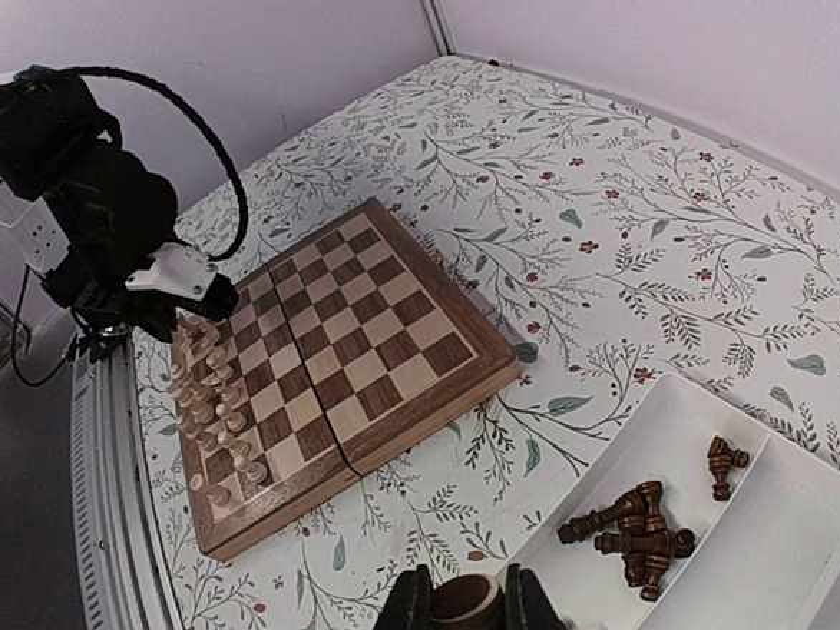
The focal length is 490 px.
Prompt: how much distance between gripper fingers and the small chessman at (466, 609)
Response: 0.011 m

